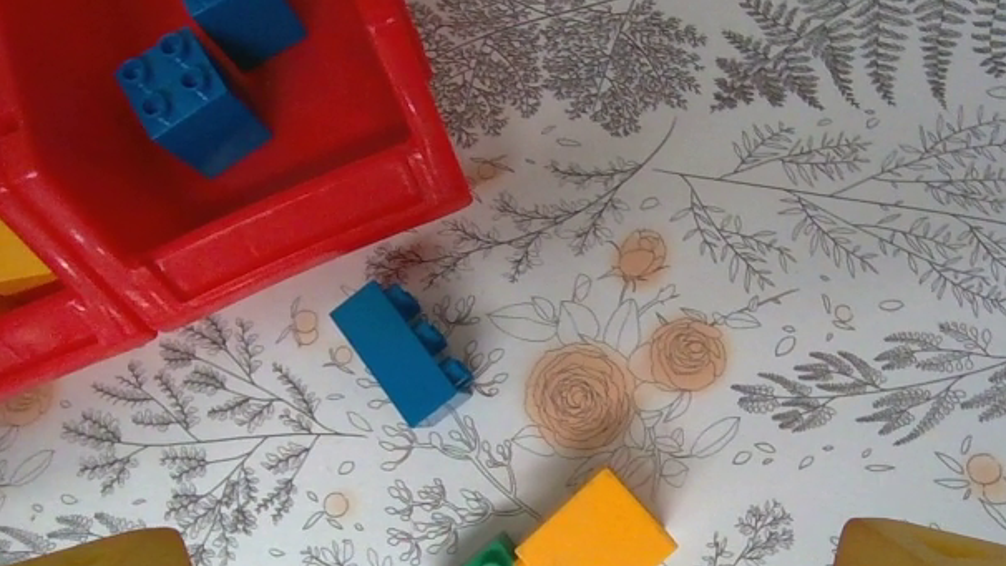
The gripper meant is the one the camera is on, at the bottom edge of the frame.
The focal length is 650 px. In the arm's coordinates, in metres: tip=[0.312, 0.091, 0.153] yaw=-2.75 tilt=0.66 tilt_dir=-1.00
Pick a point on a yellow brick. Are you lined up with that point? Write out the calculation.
Yellow brick: pixel (603, 543)
Where the gripper would land if it went straight down: (558, 498)
Error right in the image: about 0.013 m
Error up in the image: about -0.013 m
Image right, in the arm's axes = (cos(yaw), sin(yaw)) = (cos(-2.75), sin(-2.75)) = (-0.924, -0.382)
Image up, in the arm's axes = (-sin(yaw), cos(yaw)) = (0.382, -0.924)
Move = error right * image right + error up * image up = 0.013 * (-0.924, -0.382) + (-0.013) * (0.382, -0.924) = (-0.017, 0.007) m
Goal = tip + move = (0.312, 0.091) + (-0.017, 0.007) = (0.295, 0.098) m
Length of the move = sqrt((-0.017)^2 + 0.007^2) = 0.018 m
Lined up (within 0.02 m)? 0.018 < 0.02, so yes
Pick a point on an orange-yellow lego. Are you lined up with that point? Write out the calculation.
Orange-yellow lego: pixel (5, 269)
Where the gripper would land if it went straight down: (558, 498)
Error right in the image: about -0.193 m
Error up in the image: about 0.080 m
Image right, in the arm's axes = (cos(yaw), sin(yaw)) = (cos(-2.75), sin(-2.75)) = (-0.924, -0.382)
Image up, in the arm's axes = (-sin(yaw), cos(yaw)) = (0.382, -0.924)
Move = error right * image right + error up * image up = -0.193 * (-0.924, -0.382) + 0.080 * (0.382, -0.924) = (0.209, 0.000) m
Goal = tip + move = (0.312, 0.091) + (0.209, 0.000) = (0.521, 0.091) m
Length of the move = sqrt(0.209^2 + 0.000^2) = 0.209 m
Lined up (within 0.02 m)? 0.209 >= 0.02, so no
